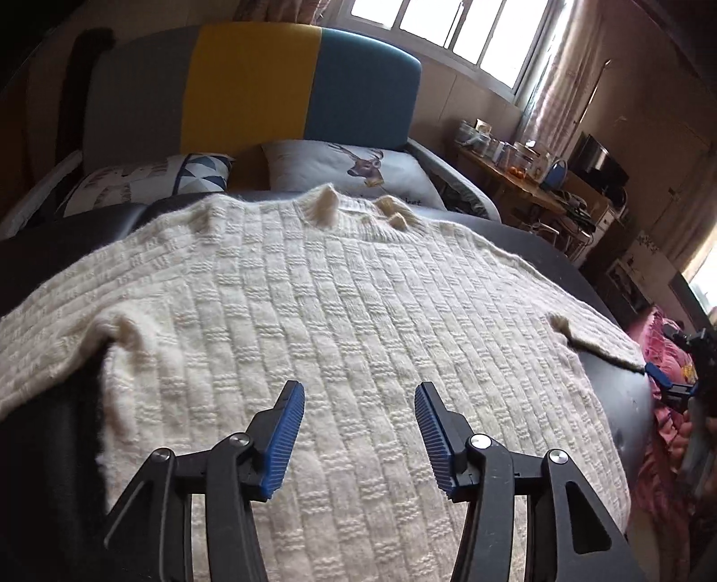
Can you measure pixel (199,108) to the pillows at (350,170) (cm)? Roughly is fine. Return JSON.
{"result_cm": 49}
Need the farther of pixel (155,314) and the pillows at (350,170) from the camera. Return JSON.
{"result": "pillows at (350,170)"}
How far from the camera would you say the sweater at (341,314) is (cm)? Roughly is fine. Return JSON.
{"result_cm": 20}
If I'm looking through this camera, how far away is pixel (169,295) (cm)? Roughly is fine. Return JSON.
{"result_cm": 16}
Estimate how far from the lens pixel (199,108) is. Measure in cm. Roughly is fine. Return JSON.
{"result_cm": 52}
Tell me whether pixel (495,241) is closer to the camera than pixel (277,384). Return JSON.
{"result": false}
Camera-to-pixel (468,124) range (cm)? Roughly is fine. Return JSON.
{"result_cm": 104}
Depth reading at pixel (211,364) (cm)? Roughly is fine. Return JSON.
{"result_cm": 14}
